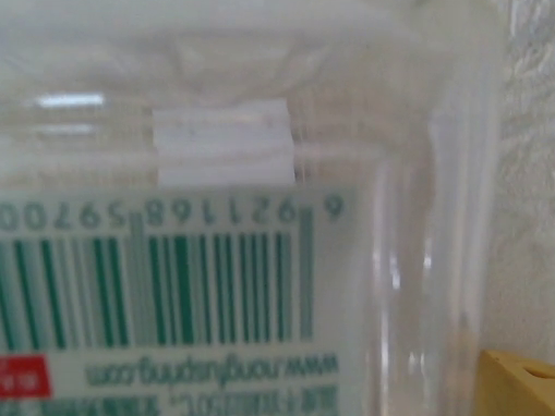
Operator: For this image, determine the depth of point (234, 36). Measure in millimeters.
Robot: About 90 millimeters from the camera.
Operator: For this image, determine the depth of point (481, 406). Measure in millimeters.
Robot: About 86 millimeters from the camera.
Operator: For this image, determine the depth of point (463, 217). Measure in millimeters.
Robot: About 90 millimeters from the camera.
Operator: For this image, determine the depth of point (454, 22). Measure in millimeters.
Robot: About 85 millimeters from the camera.
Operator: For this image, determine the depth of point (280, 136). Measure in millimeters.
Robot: About 94 millimeters from the camera.
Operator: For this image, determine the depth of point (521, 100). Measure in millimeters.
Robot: About 84 millimeters from the camera.
